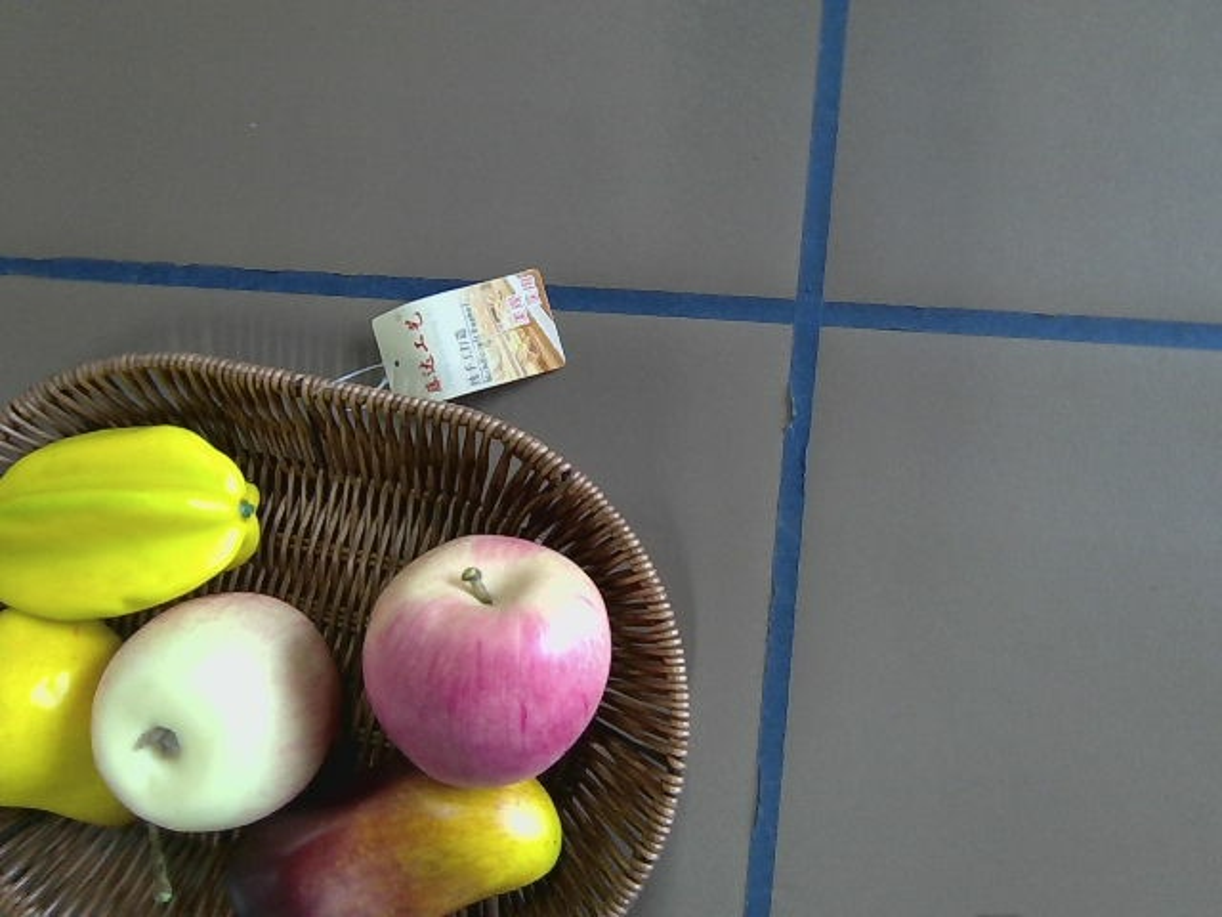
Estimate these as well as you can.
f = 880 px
The width of the paper tag located at (455, 342) is 4.1 cm.
The width of the pink apple located at (489, 631) is 8.0 cm.
The true length of the paper tag located at (455, 342), not its pixel size, is 7.1 cm.
The direct distance between the pink apple located at (489, 631) and the paper tag located at (455, 342) works out to 13.2 cm.
